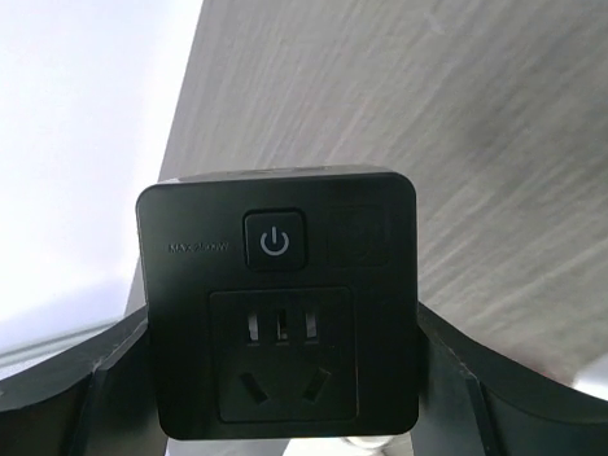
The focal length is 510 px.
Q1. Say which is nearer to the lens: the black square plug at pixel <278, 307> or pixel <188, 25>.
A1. The black square plug at pixel <278, 307> is in front.

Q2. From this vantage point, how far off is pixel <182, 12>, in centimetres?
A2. I'd say 41.9 centimetres.

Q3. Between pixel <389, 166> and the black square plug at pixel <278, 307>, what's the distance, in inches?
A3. About 7.1 inches apart.

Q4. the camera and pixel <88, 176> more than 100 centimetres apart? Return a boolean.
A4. False

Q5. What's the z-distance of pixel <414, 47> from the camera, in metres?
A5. Somewhere near 0.242 metres.

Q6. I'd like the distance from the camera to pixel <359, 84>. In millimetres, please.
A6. Depth: 280 millimetres.

